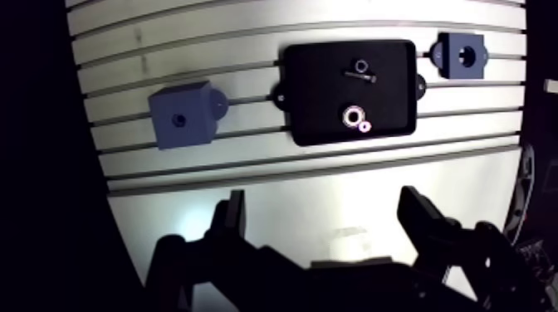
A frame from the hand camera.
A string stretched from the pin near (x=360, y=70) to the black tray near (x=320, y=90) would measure 6.7 centimetres.
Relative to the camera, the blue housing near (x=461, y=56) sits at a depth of 43.4 centimetres.
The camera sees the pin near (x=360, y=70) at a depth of 43.5 centimetres.
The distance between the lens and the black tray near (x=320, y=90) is 45.2 centimetres.
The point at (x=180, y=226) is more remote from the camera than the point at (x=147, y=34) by 11.0 centimetres.
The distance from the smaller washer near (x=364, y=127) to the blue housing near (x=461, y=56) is 21.2 centimetres.
